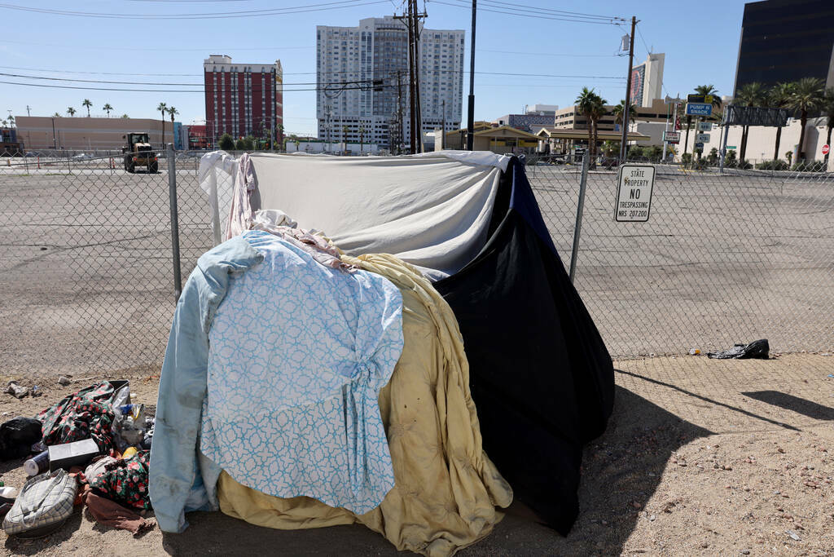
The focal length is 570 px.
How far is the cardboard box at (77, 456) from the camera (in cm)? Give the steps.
Endpoints: (48, 459), (99, 450)
Real span ≈ 31.1 cm
Span in pixels = sqrt((99 - 48)^2 + (459 - 450)^2) = 52 px
Distance from the camera = focal length * real span / span in pixels = 570 * 31.1 / 52 = 340.9 cm
